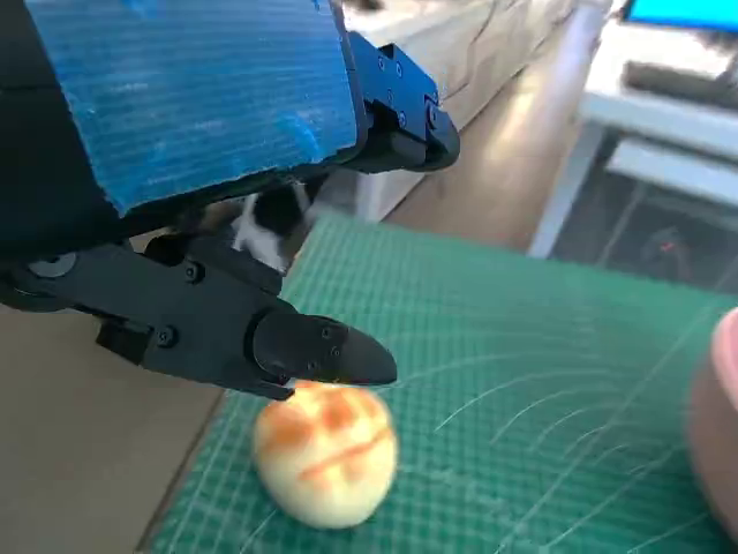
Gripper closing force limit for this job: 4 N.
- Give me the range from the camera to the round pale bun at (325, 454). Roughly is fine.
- 21 cm
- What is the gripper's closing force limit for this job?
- The closing force limit is 4 N.
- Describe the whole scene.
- A black gripper with blue tape on it is above a green grid-patterned mat, close to a round, pale object with orange-brown markings that looks like a bun. Part of a pink, rounded object shows at the right edge. The blurry background has a floor, a white desk and part of a bright blue screen.
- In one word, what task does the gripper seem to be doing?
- Grasping
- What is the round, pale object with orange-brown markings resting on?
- It is resting on the green grid-patterned mat.
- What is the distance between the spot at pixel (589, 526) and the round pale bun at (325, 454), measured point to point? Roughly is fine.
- 16 cm
